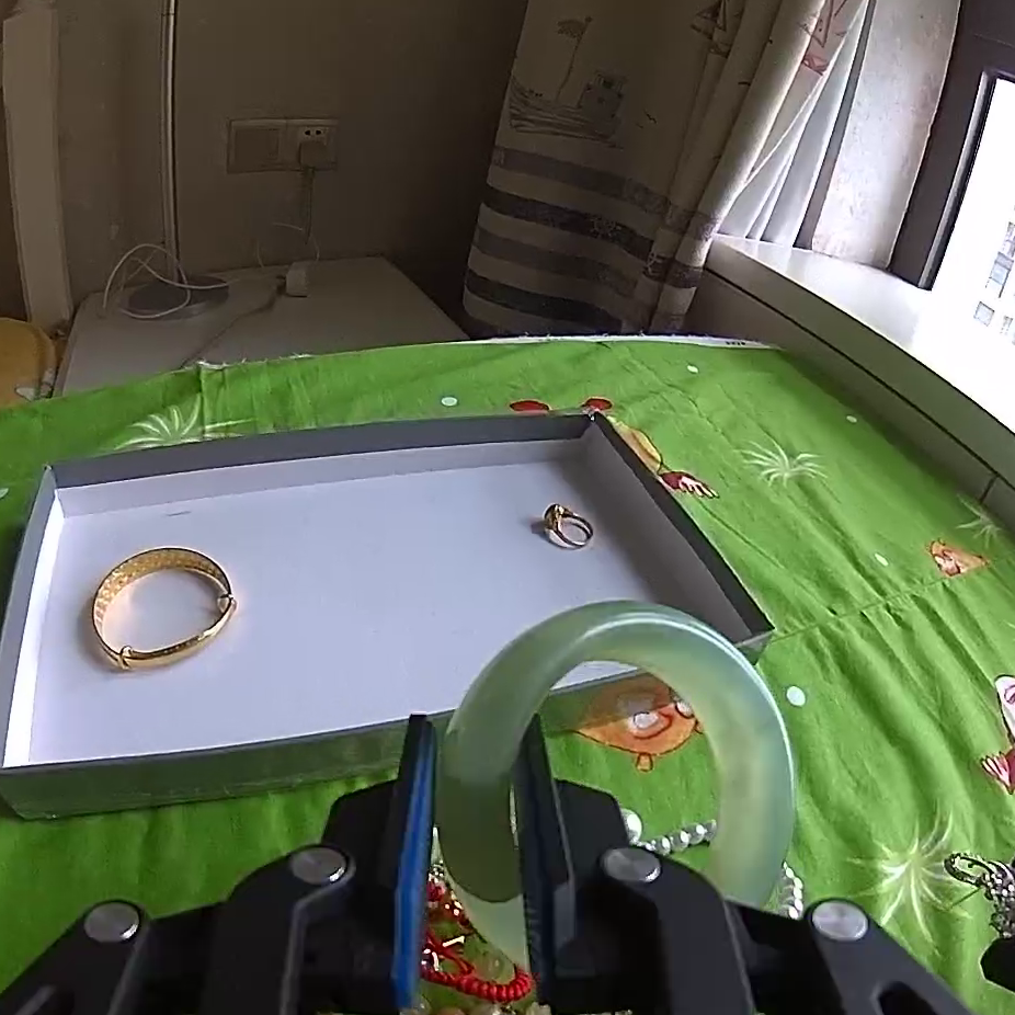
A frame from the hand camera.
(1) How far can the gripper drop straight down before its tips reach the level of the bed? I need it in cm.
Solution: 9.1
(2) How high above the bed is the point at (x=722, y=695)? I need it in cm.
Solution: 10.9
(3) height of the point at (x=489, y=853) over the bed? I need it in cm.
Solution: 9.8
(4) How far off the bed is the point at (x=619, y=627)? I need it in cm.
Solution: 11.9
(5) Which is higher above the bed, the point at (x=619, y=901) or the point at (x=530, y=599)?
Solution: point at (x=619, y=901)
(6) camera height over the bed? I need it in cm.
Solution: 20.5
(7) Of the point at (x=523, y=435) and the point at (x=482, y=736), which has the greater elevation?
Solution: point at (x=482, y=736)
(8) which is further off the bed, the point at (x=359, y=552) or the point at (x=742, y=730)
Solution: point at (x=742, y=730)
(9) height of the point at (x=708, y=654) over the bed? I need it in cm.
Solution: 11.5
